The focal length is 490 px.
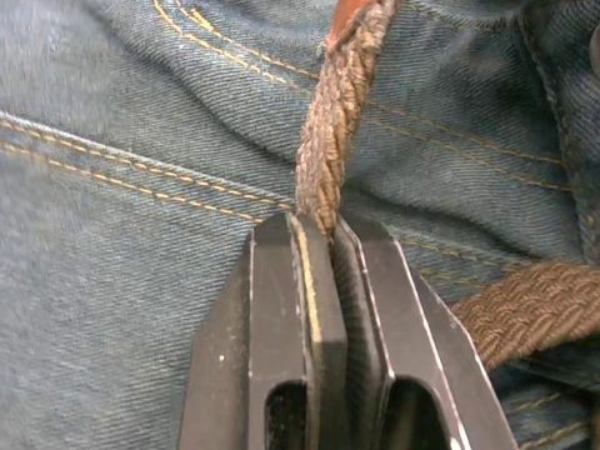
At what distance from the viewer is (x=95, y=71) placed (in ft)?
0.46

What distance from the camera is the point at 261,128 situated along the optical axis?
0.13 meters

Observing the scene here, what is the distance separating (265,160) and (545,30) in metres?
0.07

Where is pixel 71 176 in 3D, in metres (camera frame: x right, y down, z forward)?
(-0.061, -0.013, 0.128)

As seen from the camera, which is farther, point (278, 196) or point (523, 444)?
point (278, 196)

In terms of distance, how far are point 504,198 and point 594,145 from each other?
0.02 m

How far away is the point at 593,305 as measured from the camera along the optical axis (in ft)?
0.27

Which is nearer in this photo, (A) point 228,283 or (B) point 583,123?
(A) point 228,283

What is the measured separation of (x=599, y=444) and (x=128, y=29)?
0.15m

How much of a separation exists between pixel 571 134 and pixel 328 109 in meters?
0.06

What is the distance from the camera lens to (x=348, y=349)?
66 millimetres

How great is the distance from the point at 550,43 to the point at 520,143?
0.081 ft

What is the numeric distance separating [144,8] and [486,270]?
0.12 metres

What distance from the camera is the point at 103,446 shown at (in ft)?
0.33

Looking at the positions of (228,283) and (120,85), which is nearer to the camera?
(228,283)

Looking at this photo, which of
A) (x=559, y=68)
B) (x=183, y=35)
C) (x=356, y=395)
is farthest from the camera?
(x=183, y=35)

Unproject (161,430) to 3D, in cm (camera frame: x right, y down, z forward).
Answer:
(-2.9, 4.3, 10.2)

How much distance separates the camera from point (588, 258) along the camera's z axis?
11.2 cm

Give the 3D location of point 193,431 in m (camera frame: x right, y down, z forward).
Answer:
(-0.012, 0.023, 0.055)

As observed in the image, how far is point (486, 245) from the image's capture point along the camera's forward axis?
0.12m

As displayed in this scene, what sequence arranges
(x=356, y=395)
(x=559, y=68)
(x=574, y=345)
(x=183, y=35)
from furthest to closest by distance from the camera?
(x=183, y=35)
(x=559, y=68)
(x=574, y=345)
(x=356, y=395)

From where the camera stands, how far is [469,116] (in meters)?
0.13

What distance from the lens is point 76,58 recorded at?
0.14m
